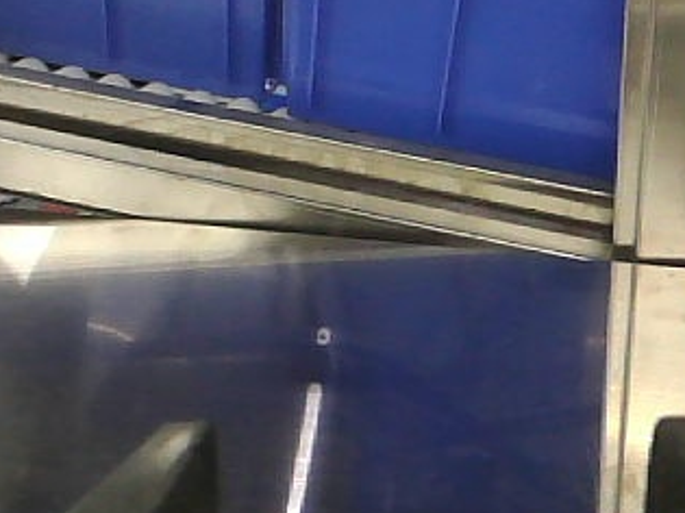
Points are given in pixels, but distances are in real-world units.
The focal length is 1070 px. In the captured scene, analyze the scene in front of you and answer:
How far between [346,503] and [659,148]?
300mm

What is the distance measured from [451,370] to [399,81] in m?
0.270

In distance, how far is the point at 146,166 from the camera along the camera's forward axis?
778 millimetres

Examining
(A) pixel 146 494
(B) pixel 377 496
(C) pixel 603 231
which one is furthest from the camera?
(C) pixel 603 231

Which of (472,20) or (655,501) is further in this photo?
(472,20)

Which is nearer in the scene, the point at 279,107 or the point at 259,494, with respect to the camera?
the point at 259,494

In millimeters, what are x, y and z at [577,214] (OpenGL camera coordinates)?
(162, 29, -730)

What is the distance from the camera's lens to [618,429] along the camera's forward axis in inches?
21.32

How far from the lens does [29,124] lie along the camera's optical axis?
2.682 feet

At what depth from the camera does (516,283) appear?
677mm

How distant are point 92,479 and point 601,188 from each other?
15.18 inches

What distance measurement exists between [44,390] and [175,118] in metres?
0.258

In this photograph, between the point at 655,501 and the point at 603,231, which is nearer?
the point at 655,501

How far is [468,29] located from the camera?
750mm

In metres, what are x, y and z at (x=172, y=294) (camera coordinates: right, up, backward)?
(-0.106, -0.024, -0.694)

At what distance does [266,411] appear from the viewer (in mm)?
578

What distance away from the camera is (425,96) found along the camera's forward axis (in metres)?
0.787

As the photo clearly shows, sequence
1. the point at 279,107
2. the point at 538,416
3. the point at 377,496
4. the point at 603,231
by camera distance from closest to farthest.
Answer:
the point at 377,496 → the point at 538,416 → the point at 603,231 → the point at 279,107

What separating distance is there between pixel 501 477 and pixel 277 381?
0.144m

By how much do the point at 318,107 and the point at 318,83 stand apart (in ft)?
0.061

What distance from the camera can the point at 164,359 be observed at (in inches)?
24.69

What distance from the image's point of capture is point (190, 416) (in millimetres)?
579

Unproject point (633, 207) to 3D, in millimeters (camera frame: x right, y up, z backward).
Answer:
(186, 31, -677)
